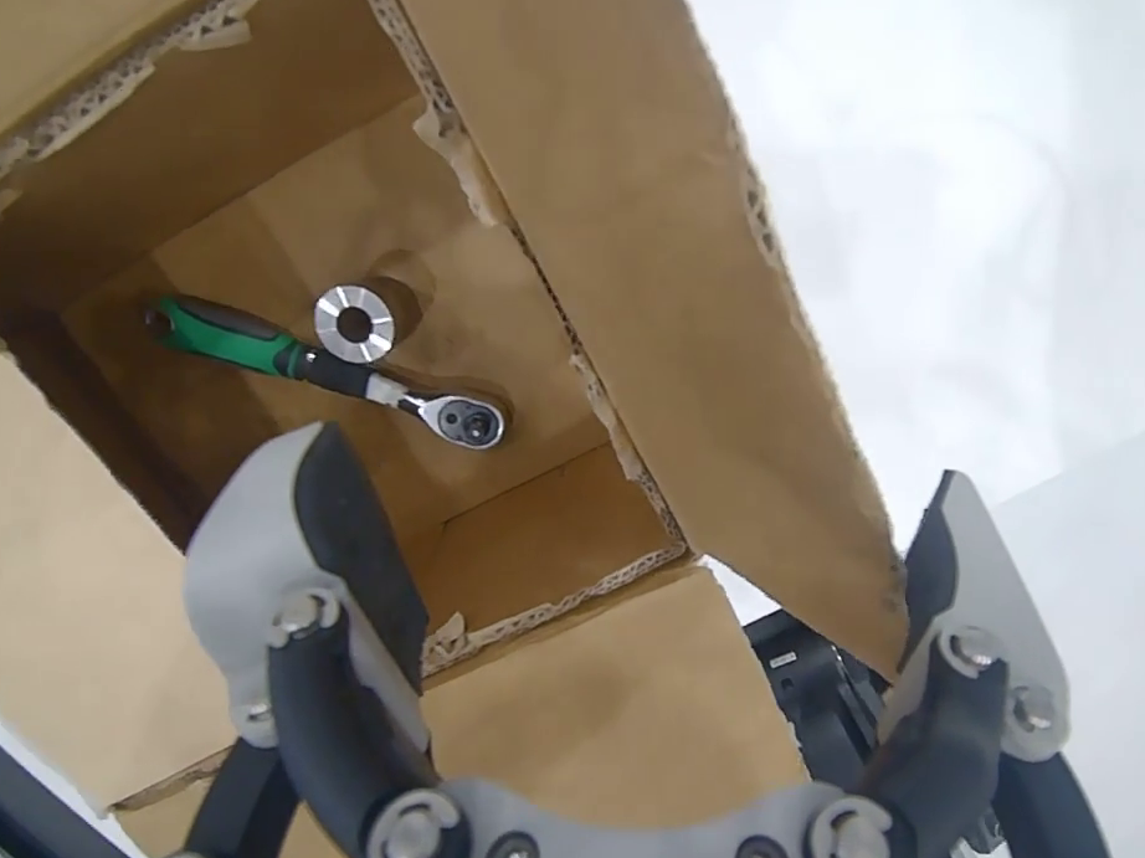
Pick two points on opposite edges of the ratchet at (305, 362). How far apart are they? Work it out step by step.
Actual size: about 21.2 cm
Endpoints: (146, 309), (504, 429)
Size in pixels = sqrt((504 - 146)^2 + (429 - 309)^2) = 378 px
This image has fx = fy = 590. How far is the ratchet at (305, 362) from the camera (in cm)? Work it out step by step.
Distance = focal length * actual size / size in pixels = 590 * 21.2 / 378 = 33.1 cm
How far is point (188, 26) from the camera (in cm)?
16.8
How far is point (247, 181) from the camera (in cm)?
30.3
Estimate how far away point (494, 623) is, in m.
0.245
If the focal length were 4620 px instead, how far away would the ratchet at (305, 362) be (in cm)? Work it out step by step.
Distance = focal length * actual size / size in pixels = 4620 * 21.2 / 378 = 259.1 cm
